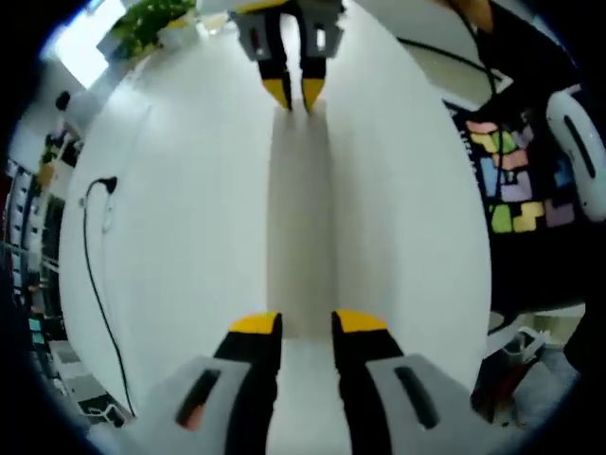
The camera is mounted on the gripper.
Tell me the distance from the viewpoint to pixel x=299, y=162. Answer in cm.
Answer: 17.1
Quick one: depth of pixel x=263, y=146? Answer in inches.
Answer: 8.3
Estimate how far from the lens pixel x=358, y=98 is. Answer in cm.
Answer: 21.7
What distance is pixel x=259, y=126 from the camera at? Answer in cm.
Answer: 21.9
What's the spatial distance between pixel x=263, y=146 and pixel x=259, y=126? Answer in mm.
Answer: 34
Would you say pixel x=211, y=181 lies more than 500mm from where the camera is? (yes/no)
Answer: No.
